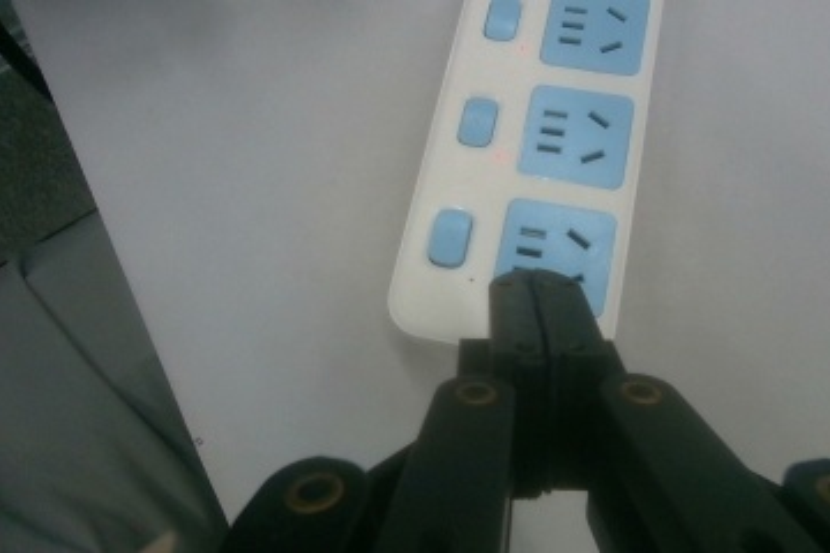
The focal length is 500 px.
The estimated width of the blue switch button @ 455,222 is 12 mm.
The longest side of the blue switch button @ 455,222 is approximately 18 mm.
